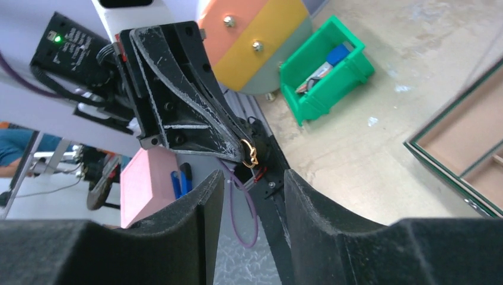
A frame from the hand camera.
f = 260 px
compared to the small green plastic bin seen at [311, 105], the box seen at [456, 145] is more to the right in this shot.
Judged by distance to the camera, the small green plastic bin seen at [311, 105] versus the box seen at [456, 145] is farther.
